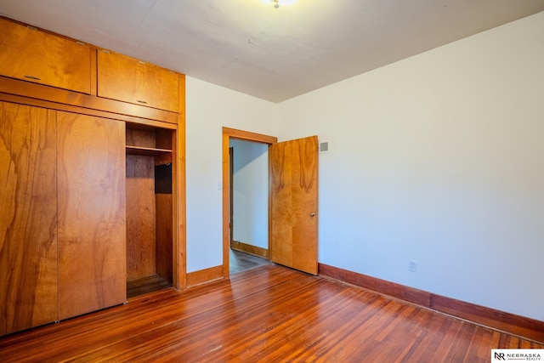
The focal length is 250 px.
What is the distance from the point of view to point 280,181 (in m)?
4.08

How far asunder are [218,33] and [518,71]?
2.69 meters

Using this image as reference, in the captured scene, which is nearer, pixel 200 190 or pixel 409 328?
pixel 409 328

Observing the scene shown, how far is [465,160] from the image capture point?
7.99 feet

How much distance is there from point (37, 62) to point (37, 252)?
169 centimetres

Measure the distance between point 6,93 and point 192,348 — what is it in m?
2.61

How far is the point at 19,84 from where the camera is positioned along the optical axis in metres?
2.13

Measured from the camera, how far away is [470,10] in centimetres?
203

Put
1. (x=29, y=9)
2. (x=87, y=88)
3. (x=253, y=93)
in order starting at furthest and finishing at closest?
1. (x=253, y=93)
2. (x=87, y=88)
3. (x=29, y=9)

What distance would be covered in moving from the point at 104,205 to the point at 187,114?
1426 mm

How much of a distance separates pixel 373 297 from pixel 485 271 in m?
1.12

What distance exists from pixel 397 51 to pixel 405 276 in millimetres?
2472

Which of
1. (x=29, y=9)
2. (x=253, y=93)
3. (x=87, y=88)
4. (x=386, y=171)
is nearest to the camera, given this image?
(x=29, y=9)

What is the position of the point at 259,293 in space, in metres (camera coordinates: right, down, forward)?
(-0.15, 1.35, 2.99)

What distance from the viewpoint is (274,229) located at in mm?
4203

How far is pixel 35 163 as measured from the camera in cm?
222

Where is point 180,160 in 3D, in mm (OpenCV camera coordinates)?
(-1146, -267, 3121)

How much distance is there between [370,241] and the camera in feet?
10.2

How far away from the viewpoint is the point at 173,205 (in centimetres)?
312

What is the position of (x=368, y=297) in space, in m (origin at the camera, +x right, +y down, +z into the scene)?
(1.12, 1.35, 2.88)

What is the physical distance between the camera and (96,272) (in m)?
2.52

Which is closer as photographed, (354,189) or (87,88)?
(87,88)

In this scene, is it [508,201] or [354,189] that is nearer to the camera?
[508,201]
